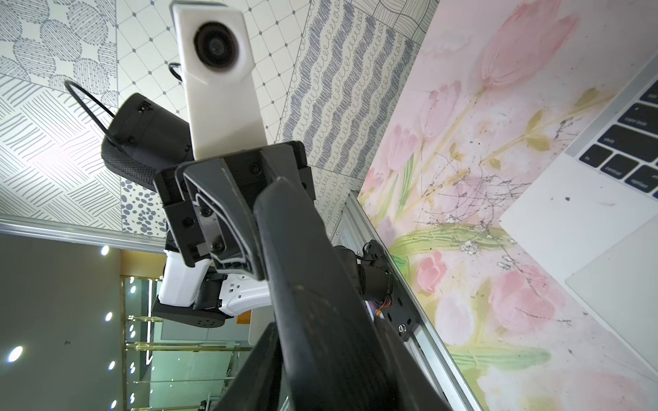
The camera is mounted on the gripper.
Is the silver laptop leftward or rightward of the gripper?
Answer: Right.
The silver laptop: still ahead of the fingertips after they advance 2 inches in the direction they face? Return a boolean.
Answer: True
